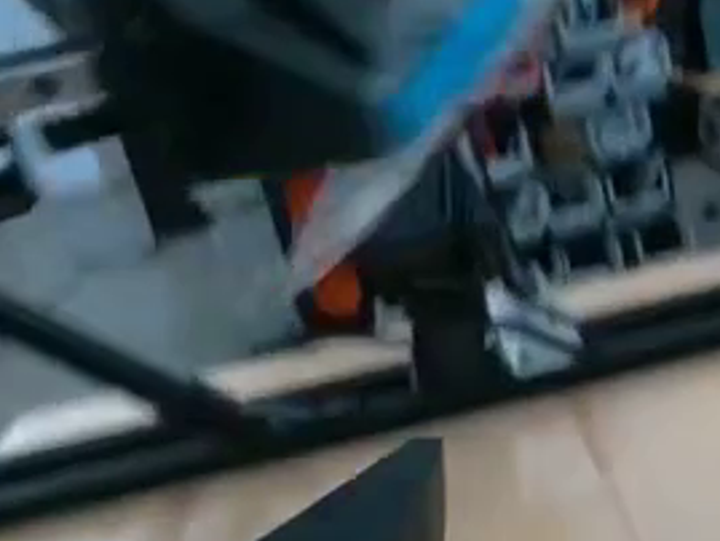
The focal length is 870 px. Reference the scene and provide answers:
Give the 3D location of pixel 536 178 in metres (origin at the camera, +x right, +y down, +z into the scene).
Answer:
(0.444, -0.230, 2.126)

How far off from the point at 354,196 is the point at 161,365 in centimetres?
38.0

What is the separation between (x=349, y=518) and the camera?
8.1 centimetres

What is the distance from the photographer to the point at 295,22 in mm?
219

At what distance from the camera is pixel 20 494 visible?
57.9cm

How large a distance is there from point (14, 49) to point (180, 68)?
0.040 meters

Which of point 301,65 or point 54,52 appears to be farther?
point 54,52

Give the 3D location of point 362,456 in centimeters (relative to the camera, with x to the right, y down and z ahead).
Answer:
(0.4, 11.5, 53.6)

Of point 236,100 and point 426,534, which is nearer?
point 426,534

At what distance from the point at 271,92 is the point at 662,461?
33.0 centimetres

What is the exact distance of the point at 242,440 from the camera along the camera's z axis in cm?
55.9

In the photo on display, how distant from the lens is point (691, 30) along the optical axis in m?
2.002

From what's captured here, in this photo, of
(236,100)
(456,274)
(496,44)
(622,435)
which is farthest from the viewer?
(456,274)

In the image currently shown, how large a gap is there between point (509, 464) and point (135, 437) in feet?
0.858

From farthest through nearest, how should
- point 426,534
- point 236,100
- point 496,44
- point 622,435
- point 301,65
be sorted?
1. point 622,435
2. point 236,100
3. point 301,65
4. point 496,44
5. point 426,534

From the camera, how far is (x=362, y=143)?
0.611 ft

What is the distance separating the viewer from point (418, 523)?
0.087 meters

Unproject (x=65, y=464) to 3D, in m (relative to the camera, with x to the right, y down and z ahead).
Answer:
(-0.188, 0.128, 0.603)

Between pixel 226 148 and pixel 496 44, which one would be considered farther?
pixel 226 148

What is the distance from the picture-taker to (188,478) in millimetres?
565

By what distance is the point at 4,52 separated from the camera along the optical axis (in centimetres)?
21.9

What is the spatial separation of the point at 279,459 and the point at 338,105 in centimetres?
40.5

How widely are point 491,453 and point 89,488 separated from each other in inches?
9.97
